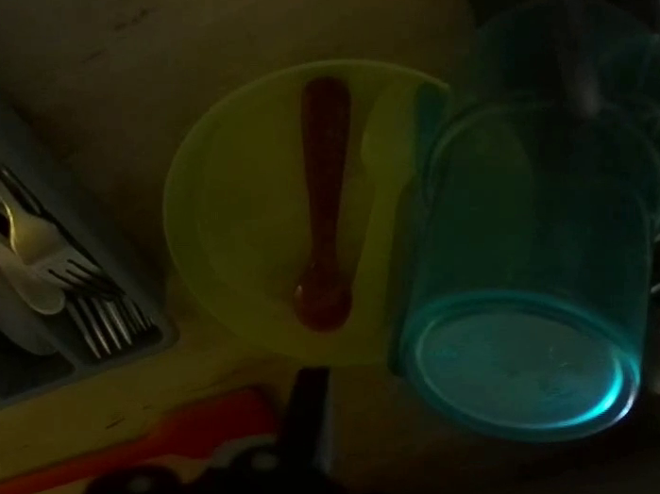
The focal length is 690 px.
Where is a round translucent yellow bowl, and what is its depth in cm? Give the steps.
Location: (238, 231)
Opposite edges: (168, 175), (393, 223)
Size in pixels = sqrt((393 - 168)^2 + (223 - 175)^2) = 230 px
Actual size ≈ 11.2 cm
Distance from the camera = focal length * actual size / size in pixels = 690 * 11.2 / 230 = 33.6 cm
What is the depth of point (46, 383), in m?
0.39
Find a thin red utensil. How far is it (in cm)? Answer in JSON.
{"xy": [322, 292], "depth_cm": 38.8}
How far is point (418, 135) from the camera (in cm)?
31.8
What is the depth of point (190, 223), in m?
0.35
